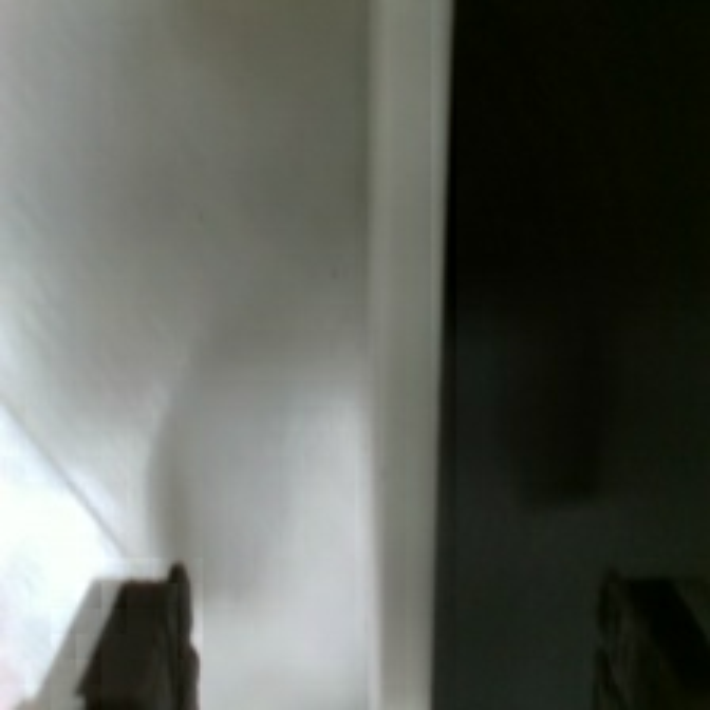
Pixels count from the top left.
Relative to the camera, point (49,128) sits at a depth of 86 millimeters.
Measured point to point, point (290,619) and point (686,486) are 86 millimeters apart.
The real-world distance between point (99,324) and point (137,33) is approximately 31 millimeters.
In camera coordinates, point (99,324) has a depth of 93 millimeters.
